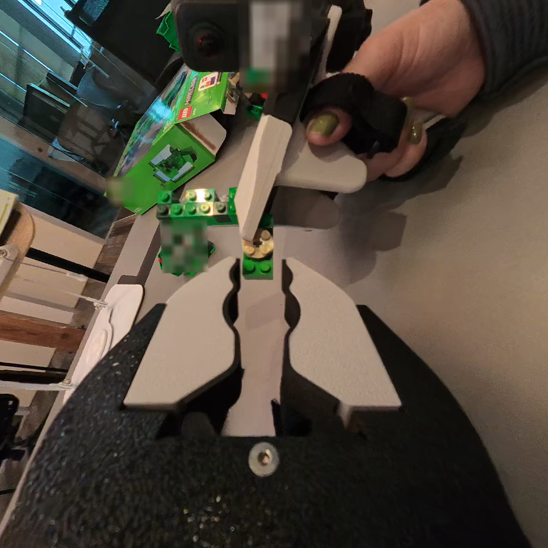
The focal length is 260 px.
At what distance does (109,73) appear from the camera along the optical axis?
9.332 feet

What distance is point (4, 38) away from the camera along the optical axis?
3.790m

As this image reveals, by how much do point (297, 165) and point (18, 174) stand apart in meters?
4.497

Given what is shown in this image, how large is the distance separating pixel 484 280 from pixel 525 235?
0.094 ft

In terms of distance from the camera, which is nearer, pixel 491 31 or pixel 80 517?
pixel 80 517

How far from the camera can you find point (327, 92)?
0.123 m

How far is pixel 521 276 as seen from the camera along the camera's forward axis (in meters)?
0.132

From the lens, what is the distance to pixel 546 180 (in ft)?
0.461

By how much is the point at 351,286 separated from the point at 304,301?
97 mm

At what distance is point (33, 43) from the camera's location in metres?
4.003

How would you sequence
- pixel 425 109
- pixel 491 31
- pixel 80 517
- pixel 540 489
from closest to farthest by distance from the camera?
pixel 80 517 < pixel 540 489 < pixel 491 31 < pixel 425 109

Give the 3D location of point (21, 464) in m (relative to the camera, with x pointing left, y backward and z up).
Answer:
(2.354, -2.254, -1.769)

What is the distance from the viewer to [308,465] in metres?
0.048

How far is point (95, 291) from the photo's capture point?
2.873 meters

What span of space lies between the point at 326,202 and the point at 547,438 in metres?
0.151

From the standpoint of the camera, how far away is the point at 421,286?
157mm

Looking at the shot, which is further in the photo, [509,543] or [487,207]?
[487,207]

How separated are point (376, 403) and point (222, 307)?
55mm

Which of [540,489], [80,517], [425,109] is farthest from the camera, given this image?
[425,109]

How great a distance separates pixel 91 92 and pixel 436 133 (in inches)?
161.52

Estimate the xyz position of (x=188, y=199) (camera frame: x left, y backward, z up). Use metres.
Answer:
(0.050, -0.149, 0.043)

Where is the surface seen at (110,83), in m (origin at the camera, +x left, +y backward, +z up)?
(1.857, -2.865, 2.150)
